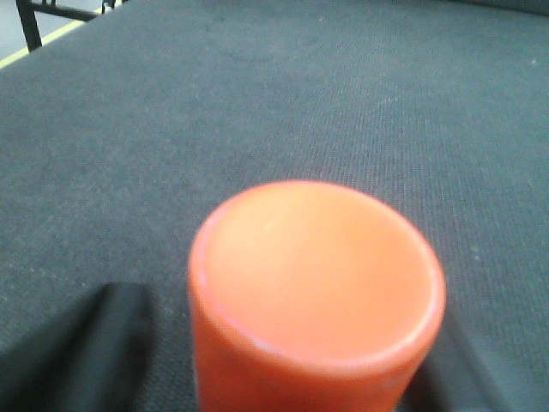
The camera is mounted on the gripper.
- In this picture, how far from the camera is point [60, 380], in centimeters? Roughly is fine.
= 7
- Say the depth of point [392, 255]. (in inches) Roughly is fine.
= 3
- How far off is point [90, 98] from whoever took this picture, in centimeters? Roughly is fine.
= 25
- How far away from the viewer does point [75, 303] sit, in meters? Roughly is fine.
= 0.15
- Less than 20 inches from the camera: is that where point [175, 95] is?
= Yes
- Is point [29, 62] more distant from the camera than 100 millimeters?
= Yes
